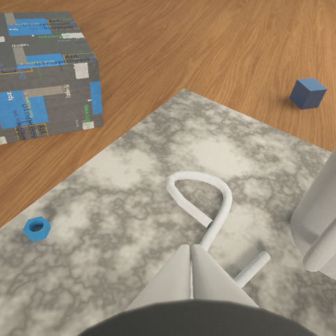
What distance separates the spot at pixel (30,195) from the block seen at (307,93), in m? It's about 0.283 m.
What distance separates the box seen at (28,77) from the nut seen at (35,224), in m? It's about 0.102 m.
What distance separates the spot at pixel (31,268) from the spot at pixel (61,259), in m? It's about 0.016 m.
What distance separates the spot at pixel (283,16) from the spot at pixel (258,67), in m? It's about 0.245 m.
What distance separates the spot at pixel (7,309) from the spot at pixel (260,293), in m? It's about 0.140 m.
farther from camera: the spot at pixel (7,309) than the box seen at (28,77)? (Y/N) N
Tell me the distance from the viewpoint to the spot at pixel (31,268). (Unit: m) It's about 0.179 m away.
Depth-wise, the nut seen at (35,224) or the block seen at (307,93): which comes first? Closer: the nut
